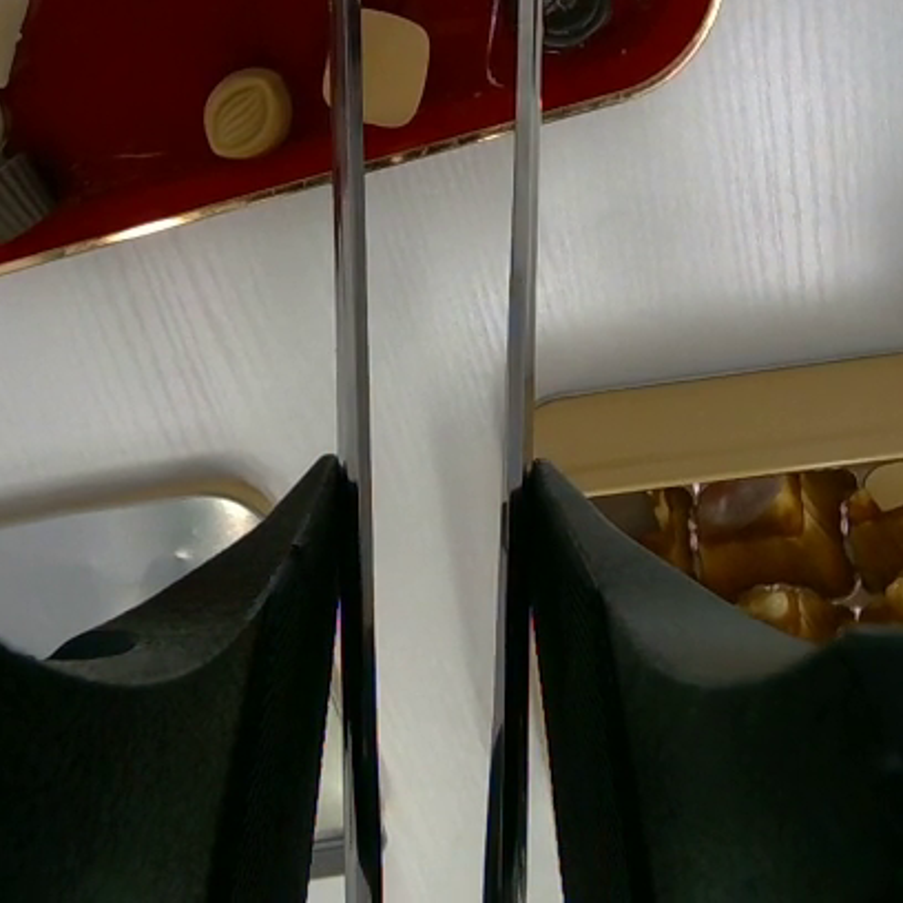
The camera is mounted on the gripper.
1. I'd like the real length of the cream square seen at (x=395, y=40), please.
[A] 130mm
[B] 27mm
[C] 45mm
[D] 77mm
[B]
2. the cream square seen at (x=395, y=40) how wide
16mm.
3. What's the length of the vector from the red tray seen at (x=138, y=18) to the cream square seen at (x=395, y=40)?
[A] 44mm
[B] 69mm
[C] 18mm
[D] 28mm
[B]
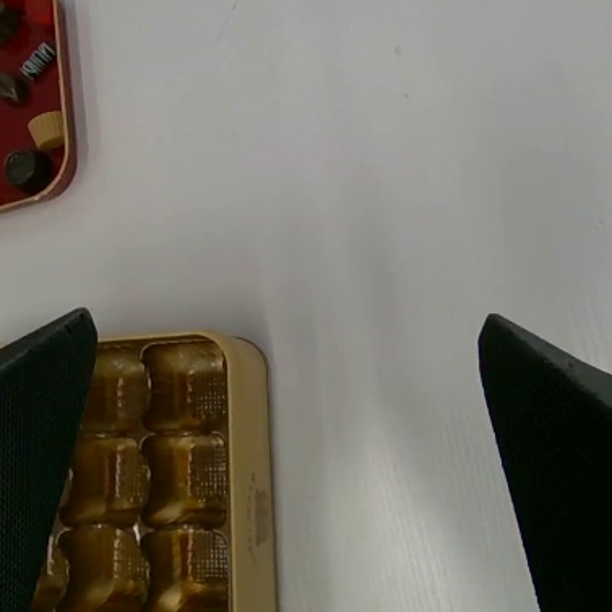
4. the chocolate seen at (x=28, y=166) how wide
28mm.
